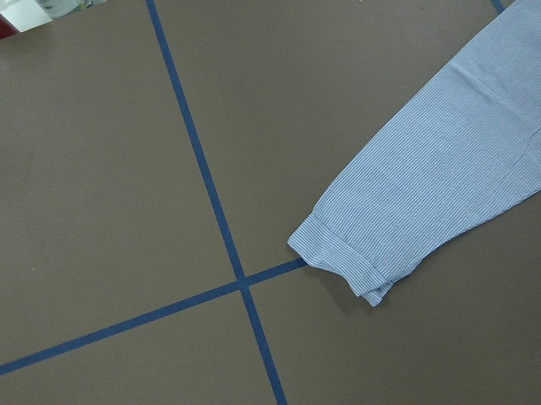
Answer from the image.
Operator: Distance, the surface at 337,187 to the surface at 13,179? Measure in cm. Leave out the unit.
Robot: 38.1
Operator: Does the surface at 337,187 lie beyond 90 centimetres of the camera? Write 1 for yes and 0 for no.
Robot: 0
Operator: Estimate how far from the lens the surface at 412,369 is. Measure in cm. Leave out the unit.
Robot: 40.1
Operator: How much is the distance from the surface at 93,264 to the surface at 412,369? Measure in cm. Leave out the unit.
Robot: 36.0
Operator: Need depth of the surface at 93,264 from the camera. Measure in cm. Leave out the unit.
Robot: 44.0
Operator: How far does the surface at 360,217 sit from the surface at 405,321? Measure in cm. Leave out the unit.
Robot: 11.8
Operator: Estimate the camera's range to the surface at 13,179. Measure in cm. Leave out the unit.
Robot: 46.6
